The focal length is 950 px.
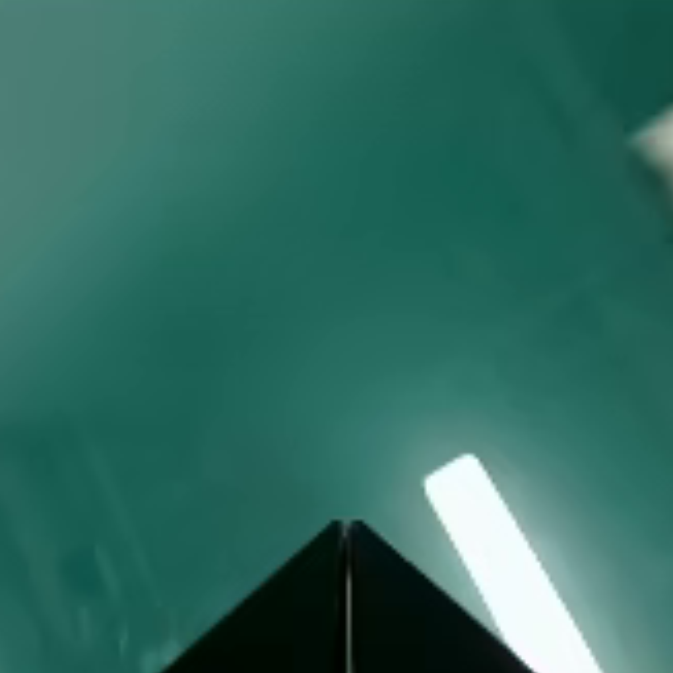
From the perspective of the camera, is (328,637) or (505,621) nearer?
(328,637)

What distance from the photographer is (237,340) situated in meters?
0.442

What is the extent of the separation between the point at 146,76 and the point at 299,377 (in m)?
0.167

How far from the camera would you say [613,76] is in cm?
36.6

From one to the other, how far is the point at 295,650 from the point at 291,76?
35.2 centimetres

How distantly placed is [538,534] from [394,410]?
7.9 cm

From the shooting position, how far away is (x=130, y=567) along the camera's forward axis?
46.7 centimetres

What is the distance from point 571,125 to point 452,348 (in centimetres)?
9.8

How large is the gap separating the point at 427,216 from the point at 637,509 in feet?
0.472

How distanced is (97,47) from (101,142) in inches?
1.83

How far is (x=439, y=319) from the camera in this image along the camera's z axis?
39.7cm

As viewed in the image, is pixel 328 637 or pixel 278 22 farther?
pixel 278 22

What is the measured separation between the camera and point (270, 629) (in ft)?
0.388

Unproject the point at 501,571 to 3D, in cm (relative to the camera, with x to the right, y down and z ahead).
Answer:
(6.7, 9.6, 38.5)

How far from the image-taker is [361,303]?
16.29 inches

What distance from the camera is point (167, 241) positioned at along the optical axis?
0.459 m

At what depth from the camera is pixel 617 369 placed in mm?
364

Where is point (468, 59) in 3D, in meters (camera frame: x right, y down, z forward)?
(0.053, -0.111, 0.392)

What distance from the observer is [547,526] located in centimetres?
37.6

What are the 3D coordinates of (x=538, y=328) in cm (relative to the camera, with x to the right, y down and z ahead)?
(8.0, -0.3, 37.8)
